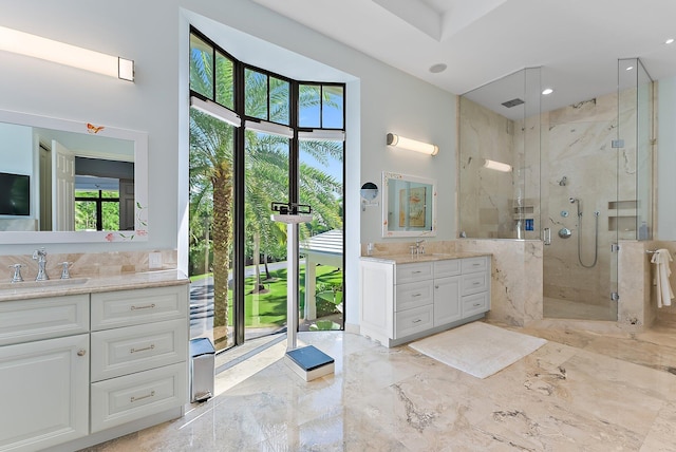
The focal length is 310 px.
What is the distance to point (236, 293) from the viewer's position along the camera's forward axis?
9.64ft

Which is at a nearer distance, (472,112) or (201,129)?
(201,129)

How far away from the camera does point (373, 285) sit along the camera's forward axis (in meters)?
3.15

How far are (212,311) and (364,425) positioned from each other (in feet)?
5.52

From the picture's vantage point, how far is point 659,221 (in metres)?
3.85

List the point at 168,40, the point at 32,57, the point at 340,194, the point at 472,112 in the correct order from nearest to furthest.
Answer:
the point at 32,57
the point at 168,40
the point at 340,194
the point at 472,112

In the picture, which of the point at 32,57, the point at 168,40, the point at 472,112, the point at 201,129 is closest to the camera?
the point at 32,57

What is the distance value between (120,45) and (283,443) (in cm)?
267

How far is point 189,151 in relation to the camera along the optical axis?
8.36 feet

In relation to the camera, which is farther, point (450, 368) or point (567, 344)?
point (567, 344)

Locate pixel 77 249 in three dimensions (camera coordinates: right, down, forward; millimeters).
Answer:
(-1629, 149, 1915)

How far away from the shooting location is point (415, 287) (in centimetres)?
308

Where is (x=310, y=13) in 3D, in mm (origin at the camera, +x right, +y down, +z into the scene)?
(-246, -1869, 2688)

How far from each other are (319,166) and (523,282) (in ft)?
8.96

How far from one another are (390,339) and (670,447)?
1.85 m

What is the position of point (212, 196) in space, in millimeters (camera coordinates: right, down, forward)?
(-1144, -266, 2799)

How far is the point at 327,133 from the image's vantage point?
11.0 feet

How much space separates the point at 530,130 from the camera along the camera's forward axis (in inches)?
158

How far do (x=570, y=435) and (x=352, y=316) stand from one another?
2.04 meters

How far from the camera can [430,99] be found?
4004 millimetres

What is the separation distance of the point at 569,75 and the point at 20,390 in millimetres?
5580

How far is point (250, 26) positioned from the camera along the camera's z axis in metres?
2.58

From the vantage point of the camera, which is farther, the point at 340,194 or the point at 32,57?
the point at 340,194
